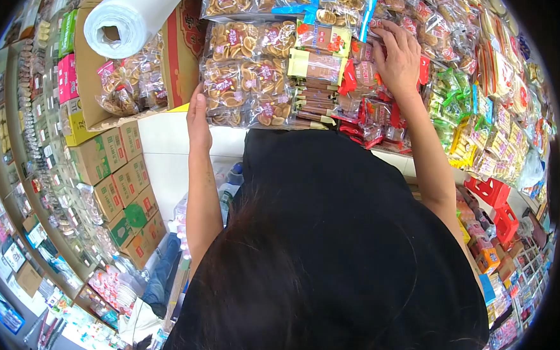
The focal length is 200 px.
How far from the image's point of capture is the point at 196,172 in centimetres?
36.5

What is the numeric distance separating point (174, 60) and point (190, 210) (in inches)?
12.22

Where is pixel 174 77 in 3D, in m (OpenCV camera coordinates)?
(-0.205, -0.198, 0.312)

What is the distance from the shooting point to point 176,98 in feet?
1.09

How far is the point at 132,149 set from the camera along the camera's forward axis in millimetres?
1318

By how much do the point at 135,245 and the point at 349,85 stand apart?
202.6cm

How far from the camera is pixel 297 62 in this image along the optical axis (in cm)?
33.1

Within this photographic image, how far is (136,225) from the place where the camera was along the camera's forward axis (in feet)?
4.69

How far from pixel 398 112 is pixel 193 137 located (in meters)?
0.42

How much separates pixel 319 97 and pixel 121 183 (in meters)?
1.61

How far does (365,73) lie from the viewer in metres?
0.30

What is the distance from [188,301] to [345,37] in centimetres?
52.4

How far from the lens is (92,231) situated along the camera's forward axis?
3.605ft

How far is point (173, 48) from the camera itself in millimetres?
286

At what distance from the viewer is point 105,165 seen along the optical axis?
1.06m

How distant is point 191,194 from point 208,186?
0.04 meters

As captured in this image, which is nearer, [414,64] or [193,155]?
[414,64]

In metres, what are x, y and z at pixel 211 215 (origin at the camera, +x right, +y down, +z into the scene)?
(-0.134, 0.078, 0.360)

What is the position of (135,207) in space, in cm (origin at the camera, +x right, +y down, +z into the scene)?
(-134.3, 29.5, 144.3)
